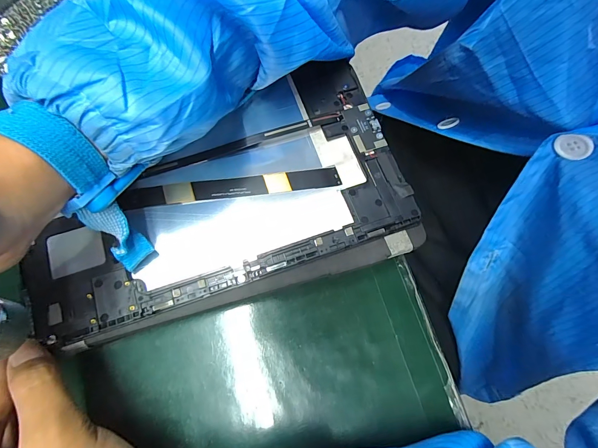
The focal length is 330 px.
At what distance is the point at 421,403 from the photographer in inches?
8.01

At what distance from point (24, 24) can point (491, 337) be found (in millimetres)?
520

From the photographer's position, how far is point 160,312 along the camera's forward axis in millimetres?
190

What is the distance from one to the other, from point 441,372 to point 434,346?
0.054ft

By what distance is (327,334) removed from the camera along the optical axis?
21.3 centimetres

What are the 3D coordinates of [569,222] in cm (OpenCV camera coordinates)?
(17.6, -0.1, 21.3)

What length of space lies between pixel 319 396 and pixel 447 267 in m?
0.25

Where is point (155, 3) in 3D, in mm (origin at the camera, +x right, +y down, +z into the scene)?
(-68, -104, 155)

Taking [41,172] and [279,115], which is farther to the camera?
[279,115]

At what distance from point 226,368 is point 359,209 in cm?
13.0

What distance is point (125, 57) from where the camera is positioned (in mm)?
153

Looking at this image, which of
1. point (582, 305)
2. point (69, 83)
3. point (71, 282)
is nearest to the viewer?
point (69, 83)

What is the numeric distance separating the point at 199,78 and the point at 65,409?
0.16 m

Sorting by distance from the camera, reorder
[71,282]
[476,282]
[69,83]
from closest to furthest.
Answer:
[69,83] < [71,282] < [476,282]

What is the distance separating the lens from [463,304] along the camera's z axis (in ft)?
1.09

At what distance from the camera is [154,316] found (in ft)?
0.62

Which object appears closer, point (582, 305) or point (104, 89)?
point (104, 89)

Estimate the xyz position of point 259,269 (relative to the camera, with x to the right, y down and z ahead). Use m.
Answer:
(-0.024, 0.027, 0.198)

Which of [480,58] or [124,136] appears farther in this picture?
[480,58]

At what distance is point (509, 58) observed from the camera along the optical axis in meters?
0.21

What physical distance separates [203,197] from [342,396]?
152 millimetres

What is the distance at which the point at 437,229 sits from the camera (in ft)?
1.26

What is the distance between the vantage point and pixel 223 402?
7.73 inches
